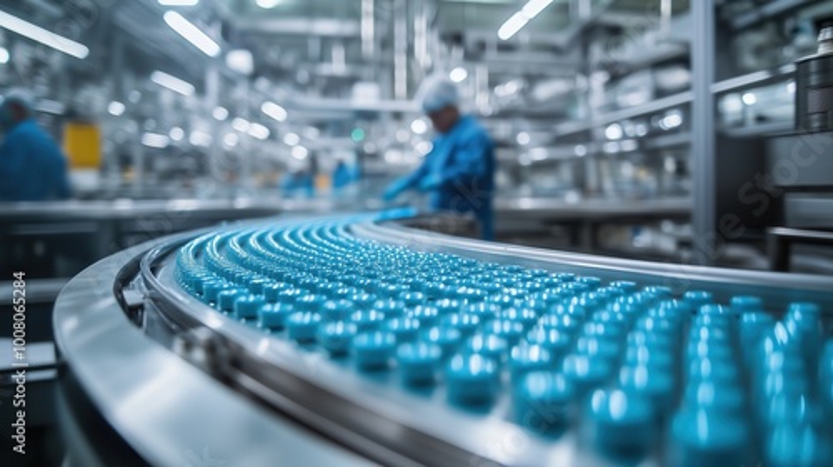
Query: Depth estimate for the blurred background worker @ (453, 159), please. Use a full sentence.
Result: The blurred background worker @ (453, 159) has a depth from the camera of 3.311 meters.
